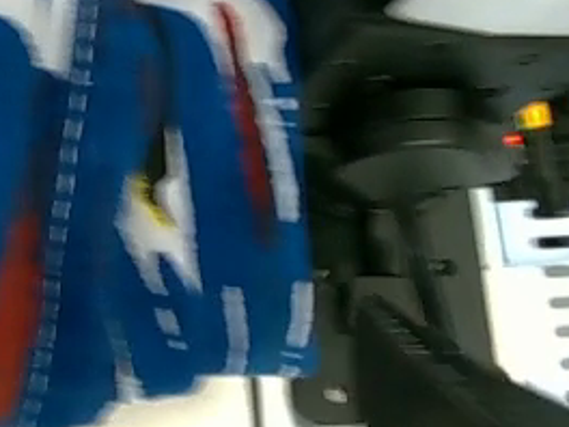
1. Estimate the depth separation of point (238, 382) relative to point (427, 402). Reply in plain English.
The gap is 7.1 in.
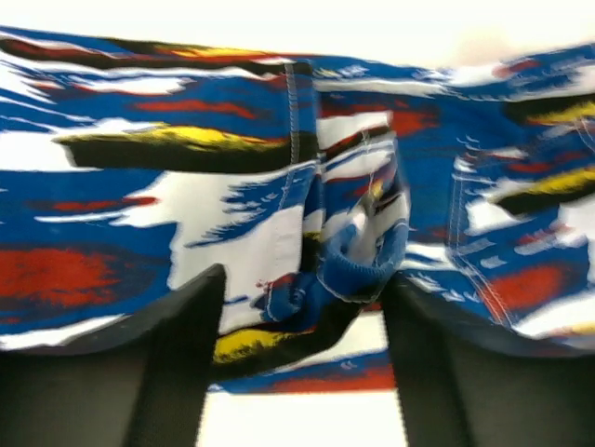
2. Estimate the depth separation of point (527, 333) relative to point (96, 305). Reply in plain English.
The gap is 2.9 in.
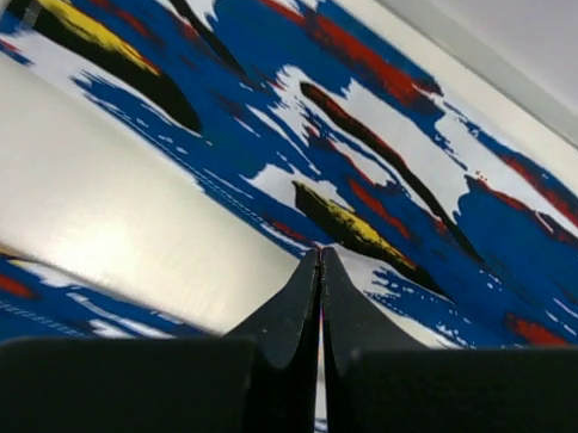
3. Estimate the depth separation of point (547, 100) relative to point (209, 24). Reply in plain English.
The gap is 2.8 in.
